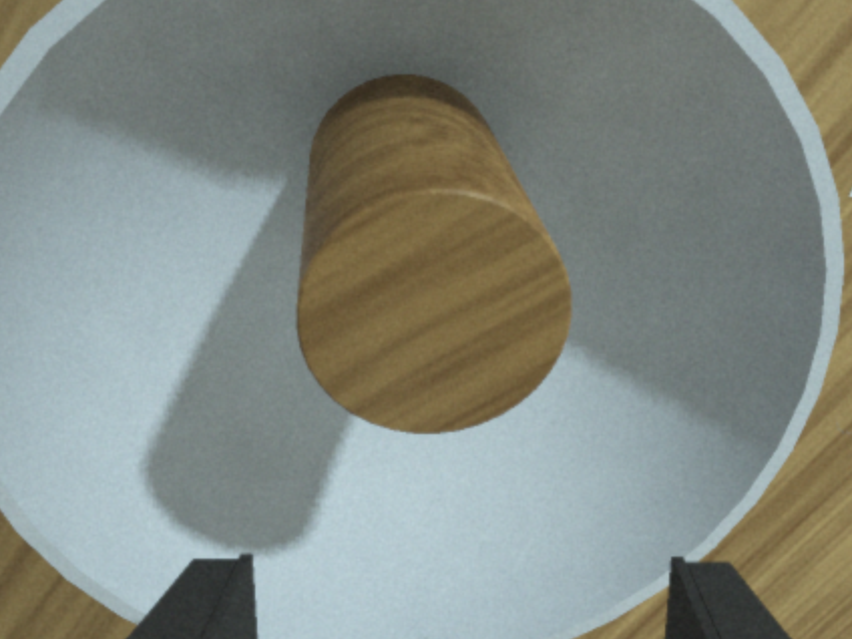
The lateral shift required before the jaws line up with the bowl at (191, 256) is five centimetres to the left.
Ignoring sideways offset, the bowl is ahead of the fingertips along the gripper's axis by six centimetres.
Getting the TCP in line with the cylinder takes zero centimetres to the left and five centimetres up.
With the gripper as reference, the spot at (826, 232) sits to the right.
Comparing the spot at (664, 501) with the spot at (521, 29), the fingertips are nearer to the spot at (664, 501).
